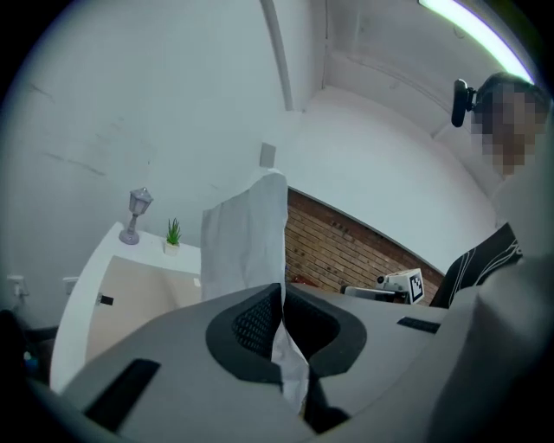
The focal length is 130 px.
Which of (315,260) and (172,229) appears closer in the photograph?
(172,229)

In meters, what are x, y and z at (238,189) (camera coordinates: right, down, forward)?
(-0.326, -0.264, 1.044)

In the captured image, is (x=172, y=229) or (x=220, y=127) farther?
(x=220, y=127)

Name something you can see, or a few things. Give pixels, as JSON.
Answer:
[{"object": "paper", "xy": [246, 242]}]

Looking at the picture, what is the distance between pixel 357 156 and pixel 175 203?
57.57 inches

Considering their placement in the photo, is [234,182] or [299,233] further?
[299,233]

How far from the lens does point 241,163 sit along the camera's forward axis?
934mm

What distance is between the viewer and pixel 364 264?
106.9 cm

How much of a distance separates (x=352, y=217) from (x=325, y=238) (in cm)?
31.1

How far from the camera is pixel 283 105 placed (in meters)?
0.967

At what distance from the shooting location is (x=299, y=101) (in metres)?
1.041

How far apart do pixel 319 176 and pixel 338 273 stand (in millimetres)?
910

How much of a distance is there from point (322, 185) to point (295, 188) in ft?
0.772

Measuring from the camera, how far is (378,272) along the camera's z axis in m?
1.029

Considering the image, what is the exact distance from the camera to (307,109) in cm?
118.7

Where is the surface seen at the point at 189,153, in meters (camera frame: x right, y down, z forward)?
(-0.440, -0.335, 0.535)

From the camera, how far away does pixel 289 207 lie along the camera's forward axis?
1266mm

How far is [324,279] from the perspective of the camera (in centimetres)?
112.0
